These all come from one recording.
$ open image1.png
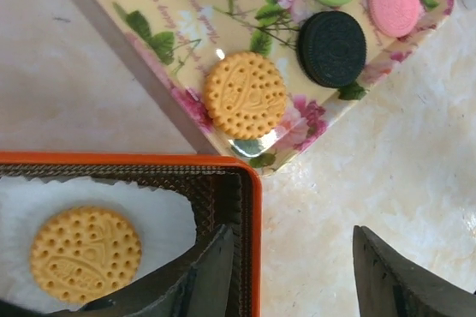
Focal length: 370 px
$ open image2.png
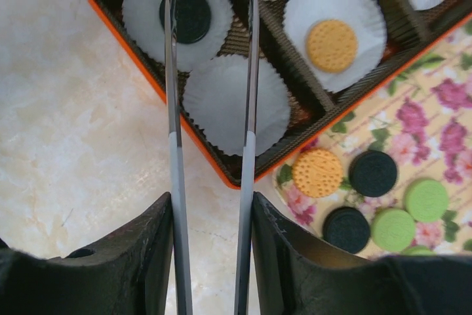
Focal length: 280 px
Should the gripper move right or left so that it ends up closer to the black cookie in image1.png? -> Right.
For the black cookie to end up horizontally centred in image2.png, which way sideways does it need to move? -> Left.
